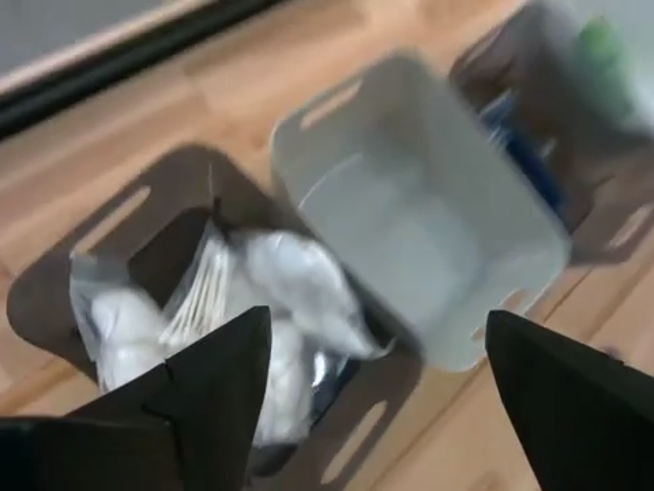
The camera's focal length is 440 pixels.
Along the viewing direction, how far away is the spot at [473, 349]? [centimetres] The depth of the spot at [473, 349] is 27.9 centimetres.
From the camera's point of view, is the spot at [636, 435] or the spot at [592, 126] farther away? Measured from the camera, the farther of the spot at [592, 126] and the spot at [636, 435] is the spot at [592, 126].
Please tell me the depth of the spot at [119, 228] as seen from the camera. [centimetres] The distance from the camera to the spot at [119, 228] is 27.0 centimetres.
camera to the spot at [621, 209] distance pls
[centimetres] The z-distance from the camera to the spot at [621, 209] is 43.7 centimetres.
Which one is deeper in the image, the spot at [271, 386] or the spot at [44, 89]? Looking at the spot at [44, 89] and the spot at [271, 386], the one further back is the spot at [44, 89].
